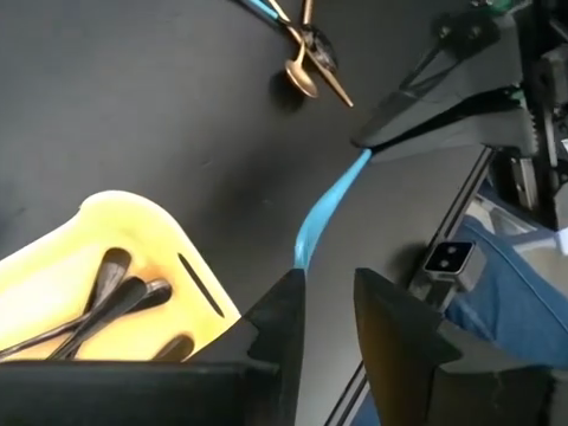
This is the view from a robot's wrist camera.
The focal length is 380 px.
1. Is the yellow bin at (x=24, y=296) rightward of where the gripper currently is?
no
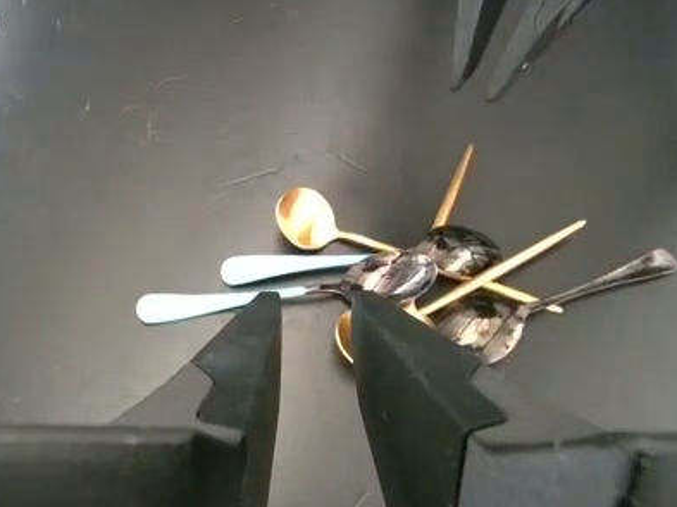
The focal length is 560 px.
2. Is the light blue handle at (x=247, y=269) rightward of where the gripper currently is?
no
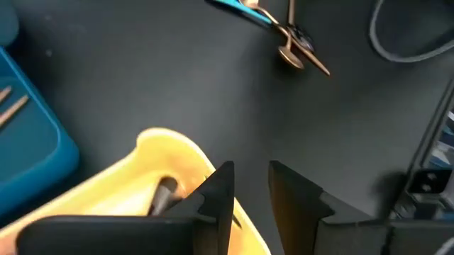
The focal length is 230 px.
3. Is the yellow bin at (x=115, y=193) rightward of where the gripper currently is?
no
